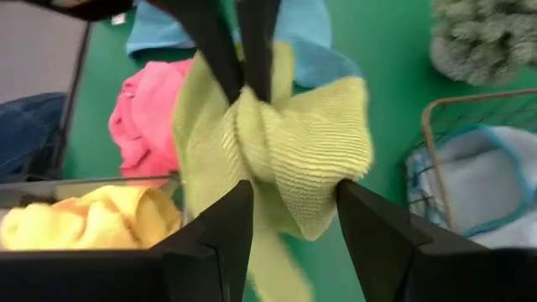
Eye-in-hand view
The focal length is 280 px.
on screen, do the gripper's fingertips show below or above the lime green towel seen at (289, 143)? Below.
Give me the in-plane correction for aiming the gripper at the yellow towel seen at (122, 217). Left: 14.1 cm, down: 8.5 cm.
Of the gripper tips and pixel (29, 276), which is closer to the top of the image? The gripper tips.
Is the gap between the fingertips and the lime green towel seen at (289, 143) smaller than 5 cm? Yes.
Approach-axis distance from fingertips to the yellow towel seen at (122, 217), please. About 11.1 cm.
